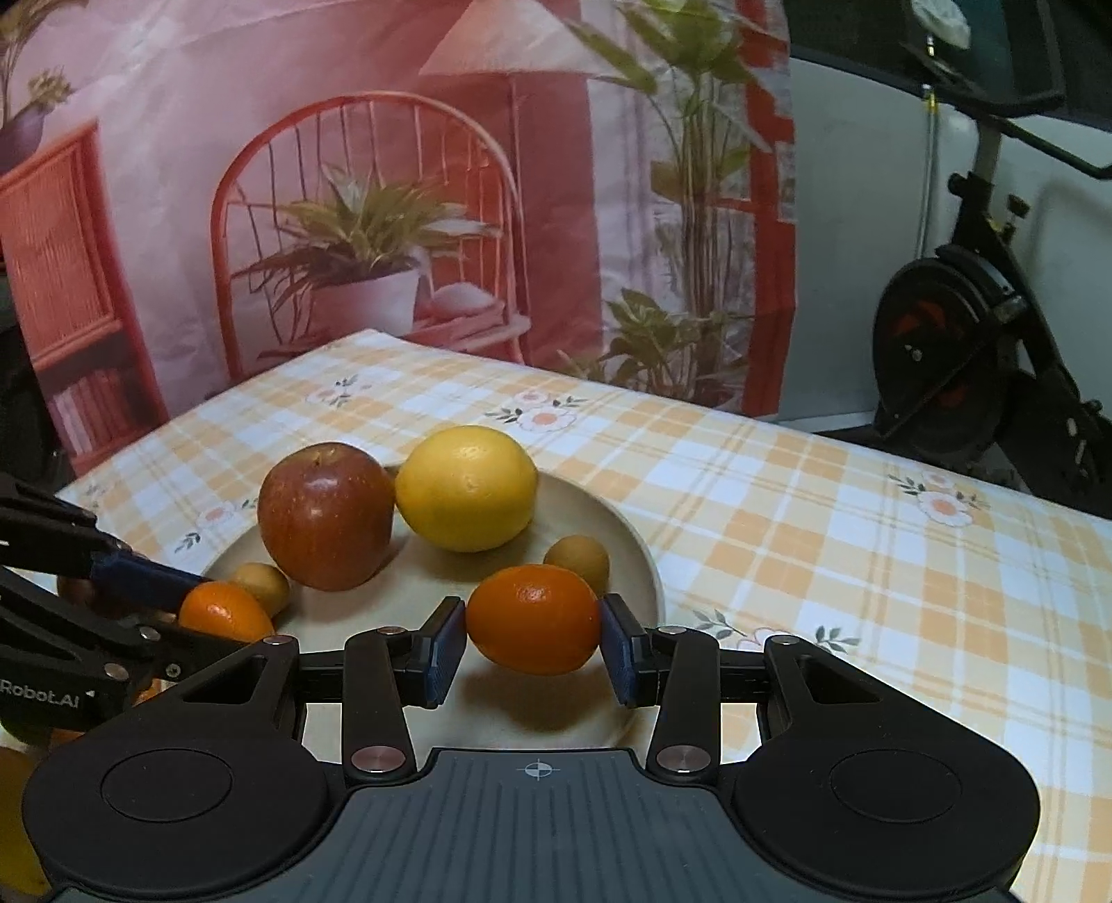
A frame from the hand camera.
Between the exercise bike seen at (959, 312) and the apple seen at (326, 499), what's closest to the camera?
The nearer one is the apple.
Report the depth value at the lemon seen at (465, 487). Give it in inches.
Roughly 8.1 in from the viewpoint.
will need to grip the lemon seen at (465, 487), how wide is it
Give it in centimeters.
Roughly 6.0 cm.
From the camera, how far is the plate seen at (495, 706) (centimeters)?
Roughly 16.7 cm.
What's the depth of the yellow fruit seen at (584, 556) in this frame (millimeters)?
Depth: 195 mm.
